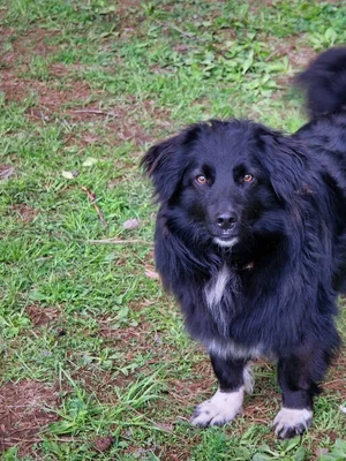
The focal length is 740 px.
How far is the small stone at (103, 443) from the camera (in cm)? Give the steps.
Endpoints: (94, 441), (114, 441)
Actual size ≈ 9.2 cm
Apparent size = 114 − 94 = 20 px
Depth = focal length × actual size / apparent size = 740 × 9.2 / 20 = 340.4 cm
